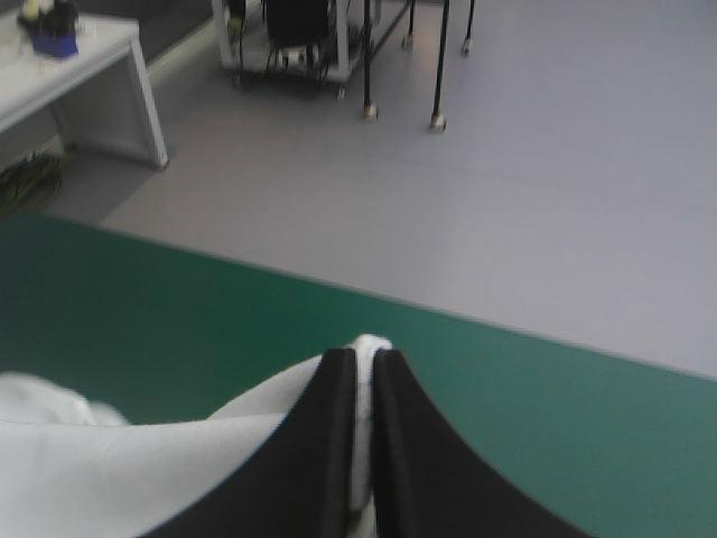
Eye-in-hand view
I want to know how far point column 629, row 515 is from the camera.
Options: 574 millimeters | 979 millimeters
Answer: 574 millimeters
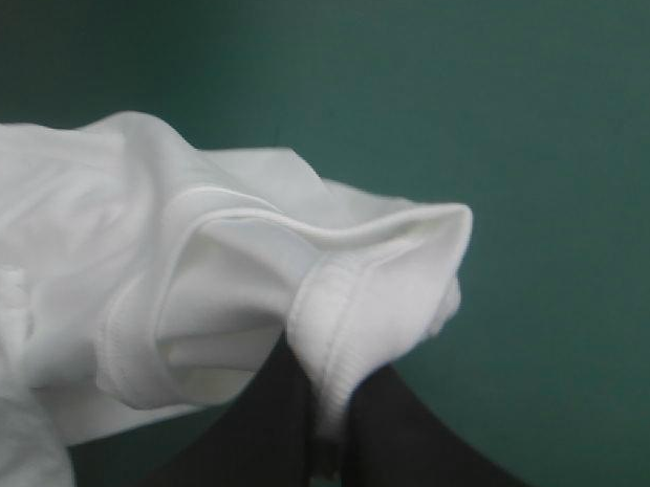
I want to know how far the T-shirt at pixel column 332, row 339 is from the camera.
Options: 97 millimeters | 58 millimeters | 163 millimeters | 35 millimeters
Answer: 97 millimeters
